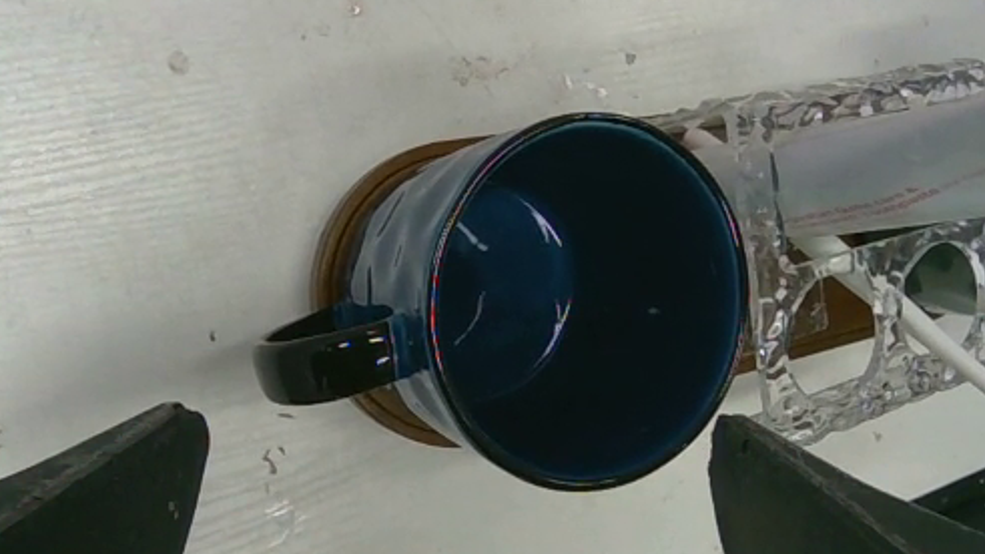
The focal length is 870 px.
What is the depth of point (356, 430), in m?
0.301
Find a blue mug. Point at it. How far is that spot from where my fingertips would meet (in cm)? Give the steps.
Where the fingertips would meet: at (452, 428), depth ≈ 14.9 cm
Blue mug: at (542, 310), depth ≈ 28.6 cm
Forward = object depth - fingertip depth = 28.6 - 14.9 = 13.7 cm
Right of the fingertips ≈ 2.5 cm
Down from the fingertips ≈ -2.3 cm
Distance = sqrt(forward^2 + right^2 + down^2) = sqrt(13.7^2 + 2.5^2 + (-2.3)^2) = 14.1 cm
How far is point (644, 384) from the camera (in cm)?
24.0
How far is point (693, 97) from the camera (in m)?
0.350
